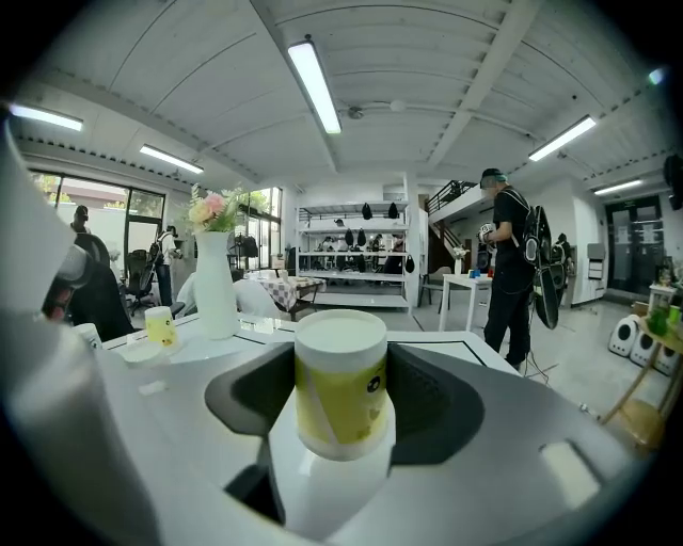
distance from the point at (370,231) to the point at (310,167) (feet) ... 7
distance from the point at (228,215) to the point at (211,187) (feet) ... 17
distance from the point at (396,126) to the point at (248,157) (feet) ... 9
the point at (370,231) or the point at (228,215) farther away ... point at (370,231)
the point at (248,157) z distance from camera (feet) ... 8
